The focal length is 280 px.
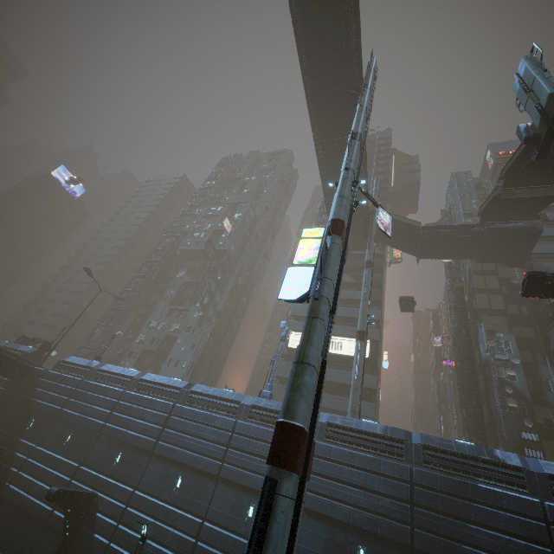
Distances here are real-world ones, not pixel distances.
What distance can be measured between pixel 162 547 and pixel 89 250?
77546 millimetres

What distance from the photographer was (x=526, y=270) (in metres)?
35.3

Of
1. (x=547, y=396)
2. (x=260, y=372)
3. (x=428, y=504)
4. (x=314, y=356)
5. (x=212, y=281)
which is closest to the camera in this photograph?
(x=314, y=356)

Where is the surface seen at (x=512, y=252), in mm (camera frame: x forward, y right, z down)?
(33031, 28128, -2942)

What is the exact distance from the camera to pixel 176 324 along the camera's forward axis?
49188 mm

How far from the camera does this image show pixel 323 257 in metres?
11.7

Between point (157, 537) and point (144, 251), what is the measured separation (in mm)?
73075

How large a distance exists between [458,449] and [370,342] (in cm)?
1753

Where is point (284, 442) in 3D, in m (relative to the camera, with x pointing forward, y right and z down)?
(7.51, 0.20, 4.50)

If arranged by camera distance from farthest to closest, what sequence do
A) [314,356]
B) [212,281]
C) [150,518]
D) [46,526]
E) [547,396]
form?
[212,281]
[547,396]
[46,526]
[150,518]
[314,356]

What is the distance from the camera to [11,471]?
923 inches

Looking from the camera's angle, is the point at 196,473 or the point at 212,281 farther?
the point at 212,281

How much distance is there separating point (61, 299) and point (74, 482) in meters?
55.7

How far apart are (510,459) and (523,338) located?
805 inches

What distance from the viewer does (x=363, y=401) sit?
3011cm

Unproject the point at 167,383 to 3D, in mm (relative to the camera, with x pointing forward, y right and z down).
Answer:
(25578, -10111, 9792)

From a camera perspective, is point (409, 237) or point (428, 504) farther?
point (409, 237)

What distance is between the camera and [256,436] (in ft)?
65.1

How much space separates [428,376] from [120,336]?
69.1 m

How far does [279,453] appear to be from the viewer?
739 cm

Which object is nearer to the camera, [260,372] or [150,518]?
[150,518]

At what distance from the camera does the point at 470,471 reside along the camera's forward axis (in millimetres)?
15891

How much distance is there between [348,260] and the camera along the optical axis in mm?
44031
